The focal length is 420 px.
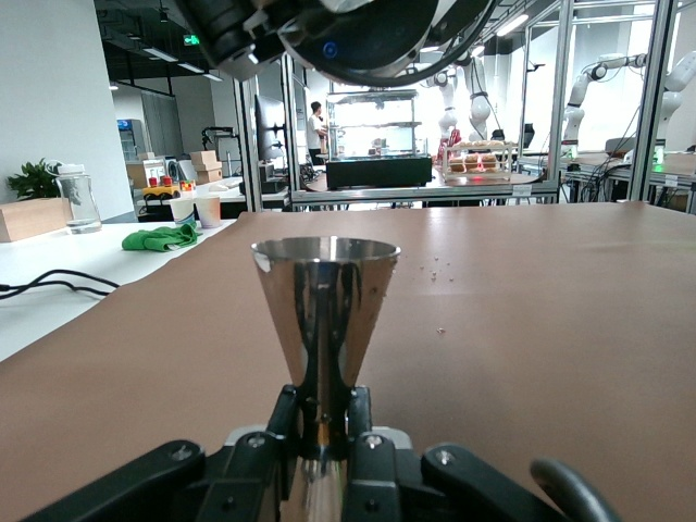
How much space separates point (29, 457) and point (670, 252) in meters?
0.904

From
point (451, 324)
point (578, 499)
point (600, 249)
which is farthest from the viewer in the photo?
point (600, 249)

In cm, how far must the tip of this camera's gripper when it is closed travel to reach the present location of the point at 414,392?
21.1

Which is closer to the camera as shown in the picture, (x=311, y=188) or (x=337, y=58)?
(x=337, y=58)

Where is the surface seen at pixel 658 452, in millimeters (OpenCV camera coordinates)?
(205, 125, 279)

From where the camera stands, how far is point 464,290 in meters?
0.595

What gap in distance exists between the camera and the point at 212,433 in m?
0.319

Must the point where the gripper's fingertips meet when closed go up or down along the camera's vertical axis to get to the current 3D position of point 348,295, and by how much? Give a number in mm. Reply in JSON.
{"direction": "up", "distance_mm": 55}

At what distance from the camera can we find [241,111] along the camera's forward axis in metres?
1.229

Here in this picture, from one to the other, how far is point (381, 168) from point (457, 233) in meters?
1.067

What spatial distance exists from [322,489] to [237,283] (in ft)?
1.876

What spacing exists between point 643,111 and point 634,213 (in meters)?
0.349

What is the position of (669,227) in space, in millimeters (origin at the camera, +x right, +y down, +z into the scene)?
(686, -82, 901)

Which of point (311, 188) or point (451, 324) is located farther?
point (311, 188)

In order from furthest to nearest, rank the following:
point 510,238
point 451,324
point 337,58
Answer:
point 510,238
point 451,324
point 337,58

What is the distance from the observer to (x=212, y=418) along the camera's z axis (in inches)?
13.28

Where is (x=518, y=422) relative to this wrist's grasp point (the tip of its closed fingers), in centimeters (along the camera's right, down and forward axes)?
(13.6, 5.6, 15.2)

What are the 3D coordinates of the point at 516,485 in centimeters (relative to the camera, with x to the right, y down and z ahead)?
(3.9, 5.2, 9.9)

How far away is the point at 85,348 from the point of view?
0.469 meters

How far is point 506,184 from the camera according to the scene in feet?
6.174

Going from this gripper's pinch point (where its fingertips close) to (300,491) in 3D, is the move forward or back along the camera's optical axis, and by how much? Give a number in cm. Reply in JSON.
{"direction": "back", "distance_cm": 2.9}

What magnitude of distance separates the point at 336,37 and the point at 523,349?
0.335 metres

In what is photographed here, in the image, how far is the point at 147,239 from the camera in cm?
96.9

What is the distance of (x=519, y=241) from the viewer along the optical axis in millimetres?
842

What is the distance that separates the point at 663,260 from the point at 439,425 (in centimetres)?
59.2

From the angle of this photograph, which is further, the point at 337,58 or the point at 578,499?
the point at 337,58

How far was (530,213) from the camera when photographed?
114.2 cm
